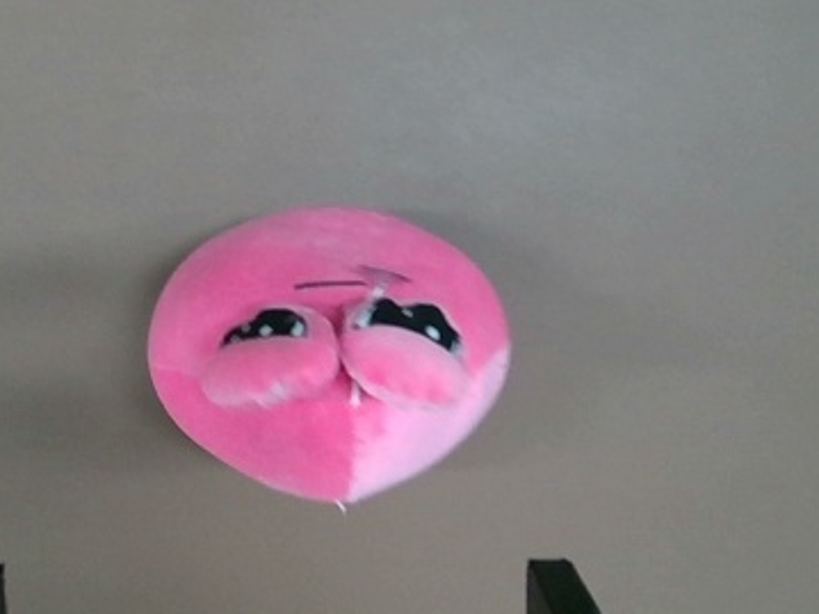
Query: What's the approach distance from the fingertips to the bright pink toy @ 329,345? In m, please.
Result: Approximately 0.202 m
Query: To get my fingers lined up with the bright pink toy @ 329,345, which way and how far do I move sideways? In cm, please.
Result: Right: 1.4 cm
